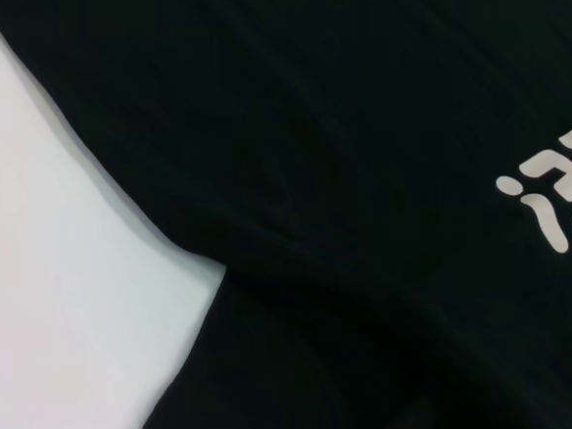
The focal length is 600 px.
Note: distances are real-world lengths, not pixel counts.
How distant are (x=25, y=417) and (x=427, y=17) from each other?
0.321 metres

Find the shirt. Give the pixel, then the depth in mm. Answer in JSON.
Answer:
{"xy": [353, 168], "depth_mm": 289}

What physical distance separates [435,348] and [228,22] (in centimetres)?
20.6

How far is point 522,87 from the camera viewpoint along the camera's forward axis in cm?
36.3

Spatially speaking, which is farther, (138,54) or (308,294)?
(138,54)

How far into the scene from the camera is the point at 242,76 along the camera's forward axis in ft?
1.008

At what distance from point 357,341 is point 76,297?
0.354 ft

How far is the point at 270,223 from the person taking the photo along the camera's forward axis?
254 mm

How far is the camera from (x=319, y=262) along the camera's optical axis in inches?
9.79

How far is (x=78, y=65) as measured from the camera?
28.3cm

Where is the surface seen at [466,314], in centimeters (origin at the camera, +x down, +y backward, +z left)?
(4.3, -25.4, -7.6)

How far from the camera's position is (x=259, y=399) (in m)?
0.212

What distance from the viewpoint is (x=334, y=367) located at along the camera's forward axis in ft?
0.750

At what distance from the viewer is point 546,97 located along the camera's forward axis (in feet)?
1.192

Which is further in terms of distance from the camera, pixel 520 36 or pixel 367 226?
pixel 520 36

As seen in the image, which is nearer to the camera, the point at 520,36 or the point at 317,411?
the point at 317,411

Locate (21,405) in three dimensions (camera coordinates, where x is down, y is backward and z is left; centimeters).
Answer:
(6.1, -19.4, 8.5)

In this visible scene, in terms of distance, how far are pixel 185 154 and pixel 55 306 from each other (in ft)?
0.286
